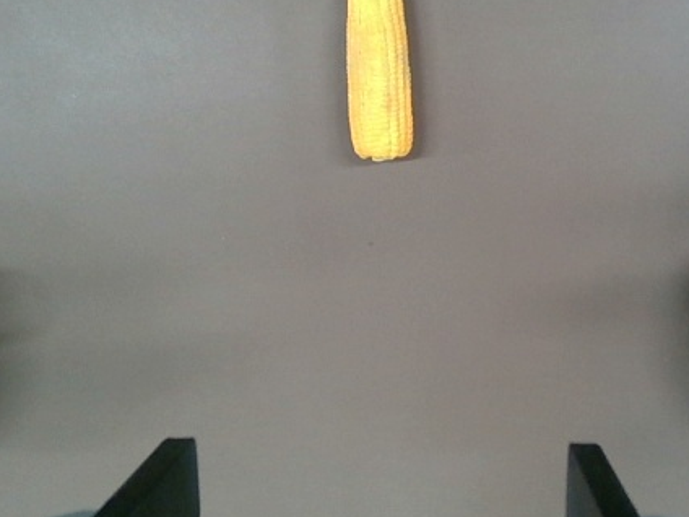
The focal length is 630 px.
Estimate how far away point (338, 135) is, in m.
0.54
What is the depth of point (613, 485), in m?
0.13
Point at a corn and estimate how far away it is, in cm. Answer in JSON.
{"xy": [377, 31], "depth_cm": 47.7}
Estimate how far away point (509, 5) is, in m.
0.52
